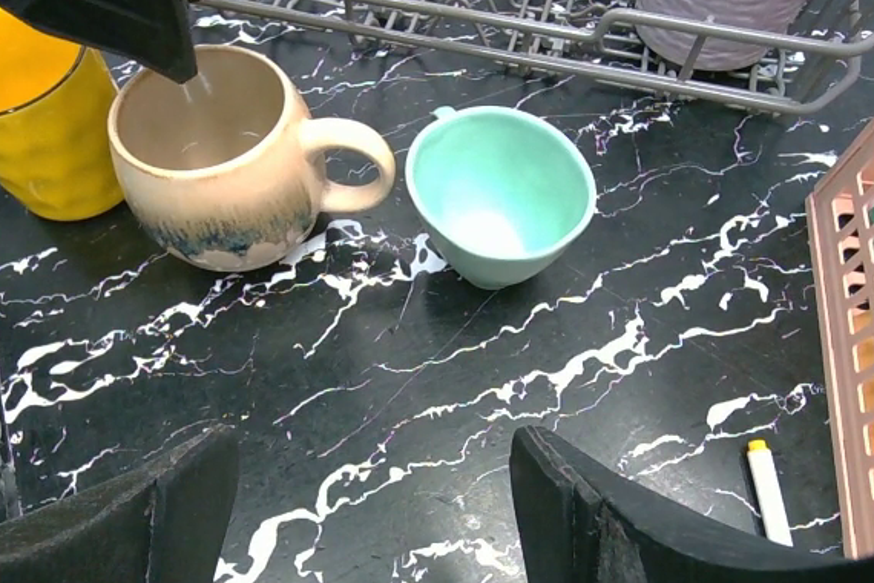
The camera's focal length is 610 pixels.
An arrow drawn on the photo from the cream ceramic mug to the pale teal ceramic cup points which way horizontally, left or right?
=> Right.
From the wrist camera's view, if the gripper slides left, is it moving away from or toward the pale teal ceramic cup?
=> Away from.
